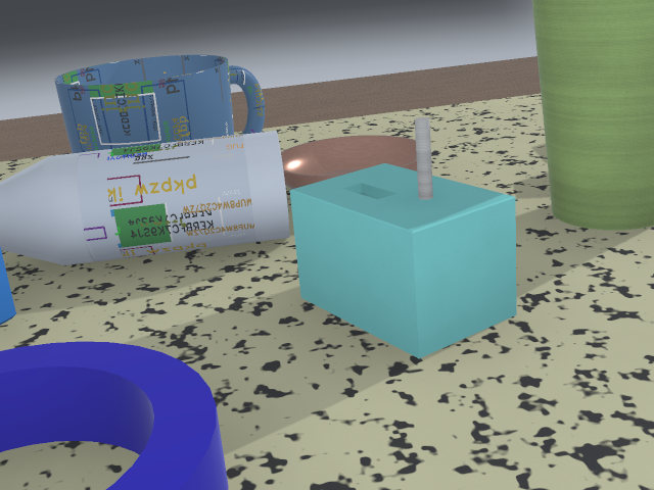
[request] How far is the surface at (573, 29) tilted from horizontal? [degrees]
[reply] 85
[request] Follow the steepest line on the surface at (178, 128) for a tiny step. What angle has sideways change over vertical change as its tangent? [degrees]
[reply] 3
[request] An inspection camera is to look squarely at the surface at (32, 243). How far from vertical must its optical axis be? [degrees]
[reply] 71
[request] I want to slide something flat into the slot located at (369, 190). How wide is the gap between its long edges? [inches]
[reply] 0.3
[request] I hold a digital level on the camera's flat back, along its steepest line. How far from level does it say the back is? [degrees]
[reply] 70
